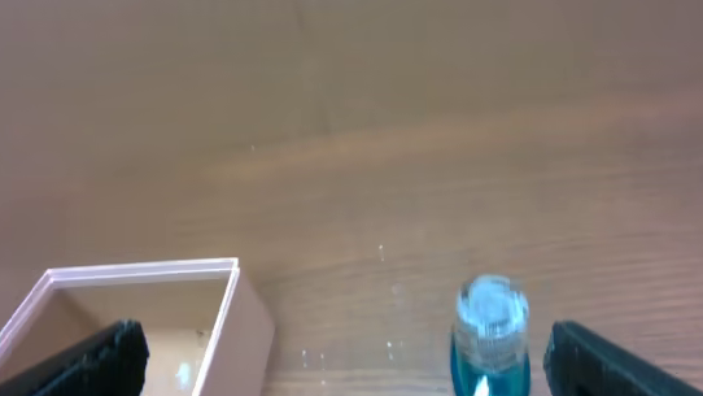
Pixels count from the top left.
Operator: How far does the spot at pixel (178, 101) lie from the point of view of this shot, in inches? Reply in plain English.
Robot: Measured from the camera, the spot at pixel (178, 101) is 23.7 in away.
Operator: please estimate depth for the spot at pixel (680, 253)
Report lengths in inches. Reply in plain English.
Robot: The range from the camera to the spot at pixel (680, 253) is 15.0 in.
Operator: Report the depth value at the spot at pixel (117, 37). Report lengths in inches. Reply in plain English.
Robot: In this image, the depth of the spot at pixel (117, 37) is roughly 21.2 in.
